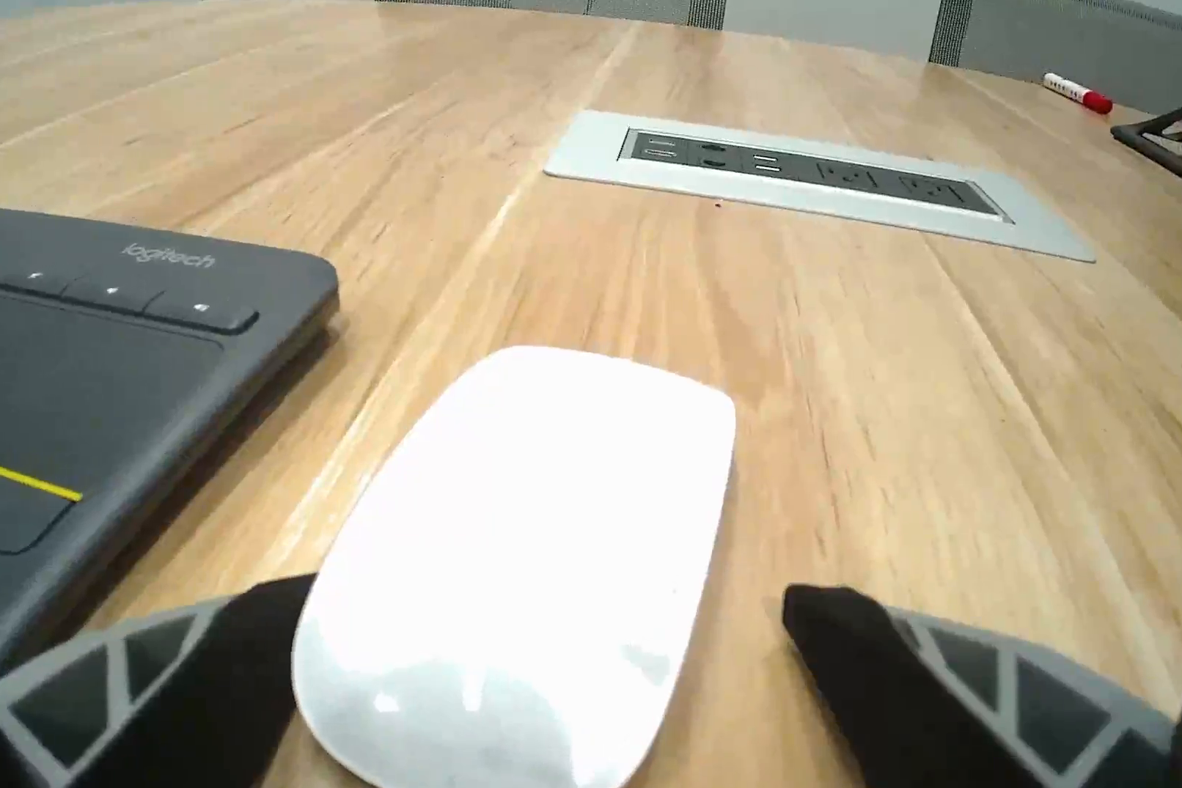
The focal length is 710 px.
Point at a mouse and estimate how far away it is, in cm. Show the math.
Location: (513, 586)
Endpoints: (345, 523), (691, 638)
Span in the image = sqrt((691 - 345)^2 + (638 - 523)^2) = 365 px
True span ≈ 5.6 cm
Depth = focal length * true span / span in the image = 710 * 5.6 / 365 = 10.9 cm
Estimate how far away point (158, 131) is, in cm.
33.8
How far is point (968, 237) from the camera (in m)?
0.29
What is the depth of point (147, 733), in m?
0.07
